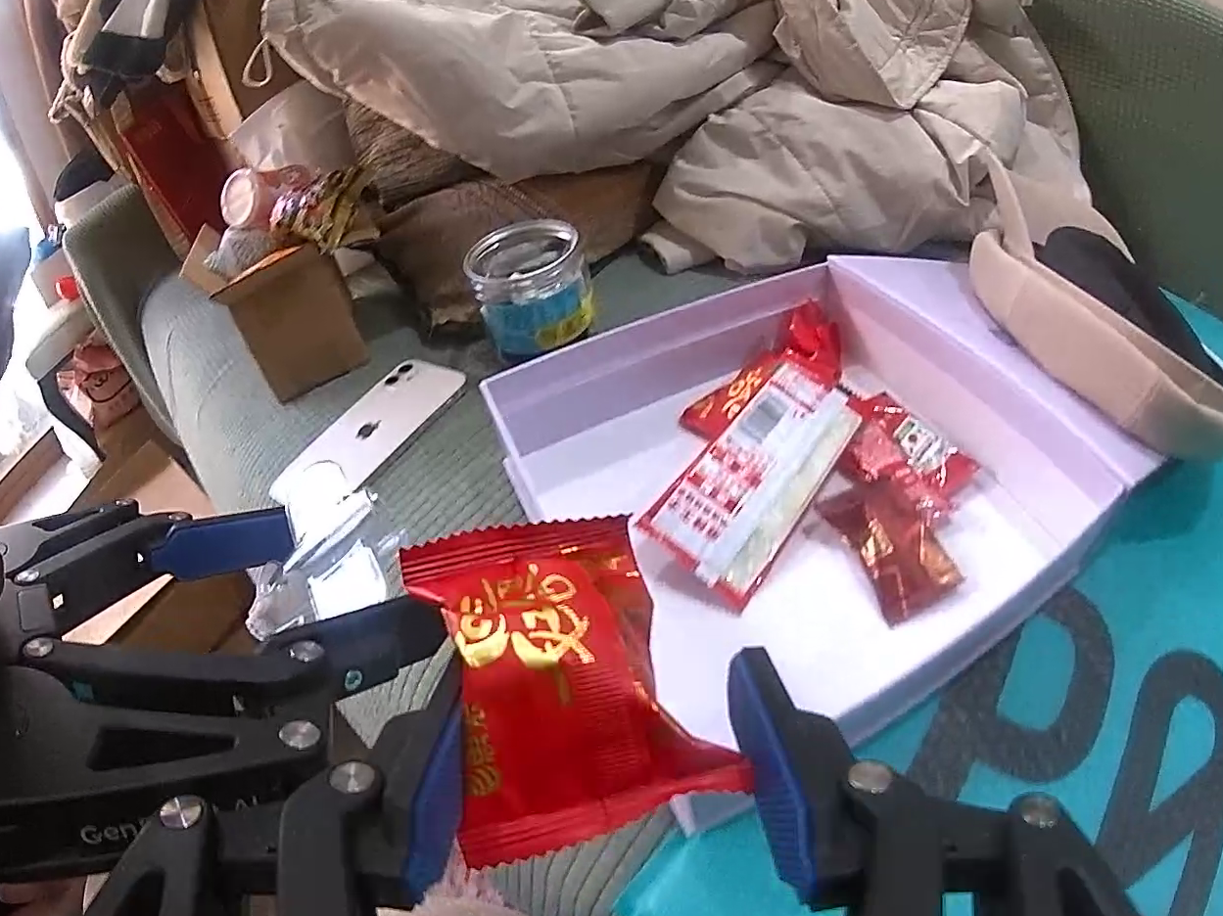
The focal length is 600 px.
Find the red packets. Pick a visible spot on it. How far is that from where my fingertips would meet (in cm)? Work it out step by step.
Where the fingertips would meet: pixel (613, 668), depth ≈ 12.9 cm
Red packets: pixel (820, 462), depth ≈ 27.7 cm
Forward = object depth − fingertip depth = 27.7 − 12.9 = 14.8 cm
Right of the fingertips ≈ 10.0 cm
Down from the fingertips ≈ -5.6 cm
Distance = √(forward² + right² + down²) = √(14.8² + 10.0² + (-5.6)²) = 18.7 cm
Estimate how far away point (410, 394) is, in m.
0.392
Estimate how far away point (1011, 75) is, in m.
0.349
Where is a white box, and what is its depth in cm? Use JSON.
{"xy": [986, 374], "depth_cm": 25.1}
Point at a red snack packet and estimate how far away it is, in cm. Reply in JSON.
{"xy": [555, 687], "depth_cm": 10.4}
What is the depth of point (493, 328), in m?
0.378
